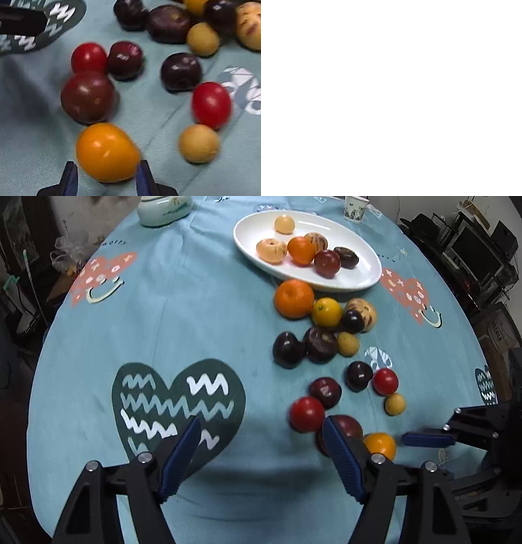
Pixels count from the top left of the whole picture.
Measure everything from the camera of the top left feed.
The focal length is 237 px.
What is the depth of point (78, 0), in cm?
25.8
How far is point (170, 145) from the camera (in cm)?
15.7
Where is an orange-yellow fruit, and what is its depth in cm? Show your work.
Position in the image: (107, 151)
Edges: (89, 176), (125, 132)
Span in pixels = sqrt((125 - 89)**2 + (176 - 132)**2) = 57 px
Actual span ~ 3.5 cm
Distance from the camera = focal length * actual span / span in pixels = 237 * 3.5 / 57 = 14.6 cm
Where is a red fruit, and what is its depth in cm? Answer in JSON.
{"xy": [211, 103], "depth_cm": 14.1}
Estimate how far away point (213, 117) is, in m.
0.14
